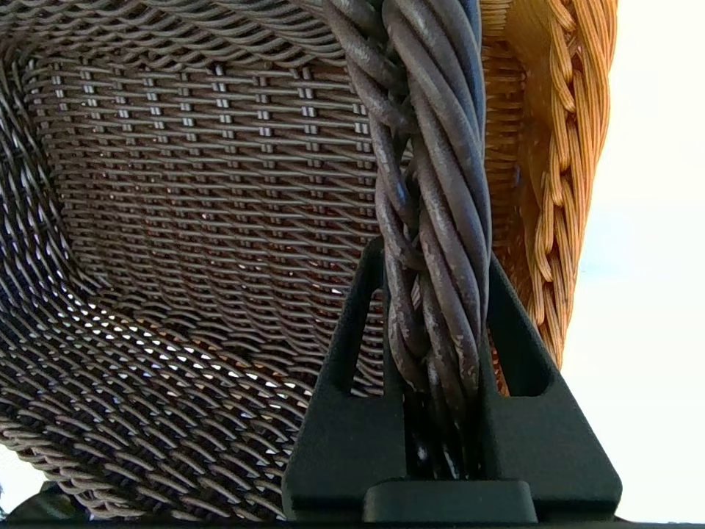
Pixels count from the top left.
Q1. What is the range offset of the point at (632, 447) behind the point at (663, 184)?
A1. Roughly 5.9 centimeters.

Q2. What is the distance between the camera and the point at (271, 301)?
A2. Roughly 23.9 centimeters.

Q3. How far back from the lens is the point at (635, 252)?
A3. Roughly 23.0 centimeters.

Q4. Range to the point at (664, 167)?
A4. Roughly 21.0 centimeters.

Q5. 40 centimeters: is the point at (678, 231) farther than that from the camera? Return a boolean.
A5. False

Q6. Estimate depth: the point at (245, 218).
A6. Roughly 22.9 centimeters.

